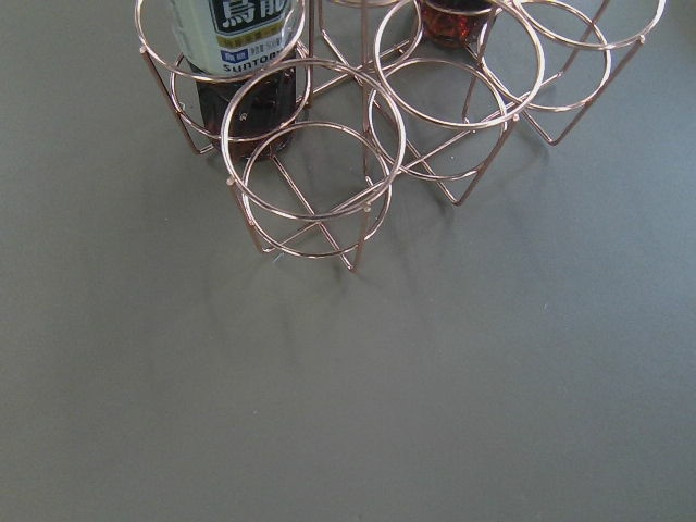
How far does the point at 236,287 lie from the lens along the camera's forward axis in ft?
1.113

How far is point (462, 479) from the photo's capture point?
31.2 centimetres

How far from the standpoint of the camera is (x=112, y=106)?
0.372 metres

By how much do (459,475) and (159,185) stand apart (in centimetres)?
27.8

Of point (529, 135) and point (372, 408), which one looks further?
point (529, 135)

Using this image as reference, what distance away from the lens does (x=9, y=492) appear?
0.300 metres

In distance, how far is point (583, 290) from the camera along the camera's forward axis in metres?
0.348

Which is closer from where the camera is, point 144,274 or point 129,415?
point 129,415

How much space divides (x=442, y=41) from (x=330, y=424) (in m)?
0.297

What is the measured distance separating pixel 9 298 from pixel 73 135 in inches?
4.83

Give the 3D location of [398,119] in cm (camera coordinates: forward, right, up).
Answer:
(25.0, 2.5, 7.2)

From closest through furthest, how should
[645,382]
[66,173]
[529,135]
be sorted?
[645,382] → [66,173] → [529,135]

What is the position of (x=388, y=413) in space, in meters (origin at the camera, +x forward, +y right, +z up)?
(0.321, 0.025, -0.095)

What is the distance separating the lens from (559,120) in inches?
15.17

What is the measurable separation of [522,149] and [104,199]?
0.993ft

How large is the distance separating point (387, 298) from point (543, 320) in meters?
0.106

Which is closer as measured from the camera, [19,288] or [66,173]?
[19,288]

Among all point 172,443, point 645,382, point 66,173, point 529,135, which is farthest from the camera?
point 529,135

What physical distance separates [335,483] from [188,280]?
16.1 centimetres

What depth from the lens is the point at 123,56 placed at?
38.4 cm

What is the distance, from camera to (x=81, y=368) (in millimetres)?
321

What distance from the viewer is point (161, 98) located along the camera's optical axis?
376mm

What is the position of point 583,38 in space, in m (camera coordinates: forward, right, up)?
(0.361, 0.168, 0.161)
